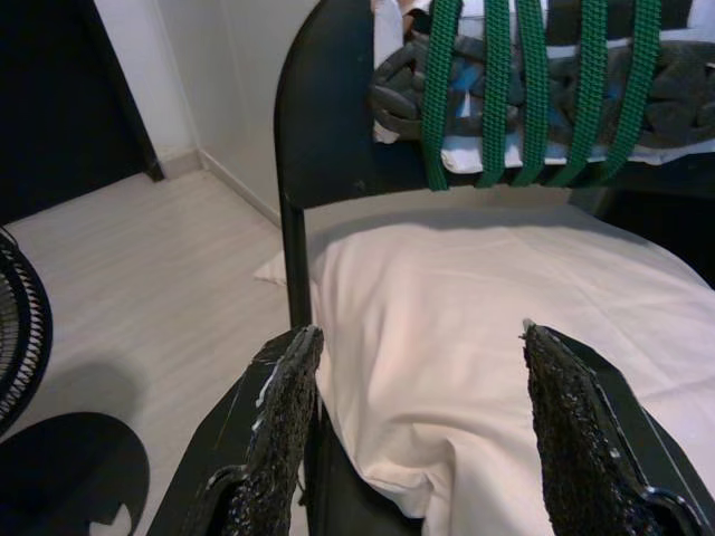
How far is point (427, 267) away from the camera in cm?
35.9

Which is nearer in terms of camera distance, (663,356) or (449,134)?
(663,356)

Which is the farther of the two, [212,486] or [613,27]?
[613,27]

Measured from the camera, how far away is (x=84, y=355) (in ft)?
3.136

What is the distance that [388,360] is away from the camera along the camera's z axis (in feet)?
1.014

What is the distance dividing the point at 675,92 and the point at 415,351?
0.795 ft

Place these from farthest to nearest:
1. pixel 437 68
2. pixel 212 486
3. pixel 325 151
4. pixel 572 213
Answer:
1. pixel 572 213
2. pixel 325 151
3. pixel 437 68
4. pixel 212 486

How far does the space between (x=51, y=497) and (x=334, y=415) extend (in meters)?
0.707

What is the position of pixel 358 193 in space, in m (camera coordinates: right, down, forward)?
(-0.006, -0.064, 0.376)

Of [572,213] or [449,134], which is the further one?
[572,213]

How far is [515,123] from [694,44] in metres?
0.116

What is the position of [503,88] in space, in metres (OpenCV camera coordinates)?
(0.092, -0.122, 0.303)

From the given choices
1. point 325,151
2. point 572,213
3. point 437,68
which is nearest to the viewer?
point 437,68

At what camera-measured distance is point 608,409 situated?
0.076m

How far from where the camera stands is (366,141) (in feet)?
1.159

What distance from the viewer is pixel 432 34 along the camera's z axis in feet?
0.969

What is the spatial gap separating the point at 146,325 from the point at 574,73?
0.986m

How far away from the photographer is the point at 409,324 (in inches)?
12.59

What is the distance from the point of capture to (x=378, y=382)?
0.304 metres

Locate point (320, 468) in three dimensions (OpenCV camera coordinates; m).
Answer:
(-0.043, 0.186, 0.427)

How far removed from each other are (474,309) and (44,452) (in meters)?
0.886

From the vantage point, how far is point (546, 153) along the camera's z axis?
33.3 centimetres

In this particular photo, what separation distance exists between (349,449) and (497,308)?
14.7 cm
